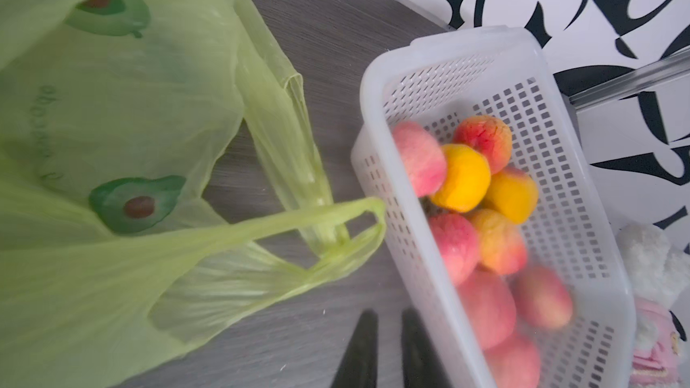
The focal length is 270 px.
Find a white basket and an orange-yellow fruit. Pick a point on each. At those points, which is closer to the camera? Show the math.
White basket: pixel (500, 59), depth ~ 31.8 cm
Orange-yellow fruit: pixel (463, 189), depth ~ 25.2 cm
Comparison: 25.2 < 31.8
Closer to the camera: orange-yellow fruit
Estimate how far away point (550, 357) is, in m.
0.304
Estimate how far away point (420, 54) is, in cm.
19.8
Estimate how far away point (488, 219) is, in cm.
28.2
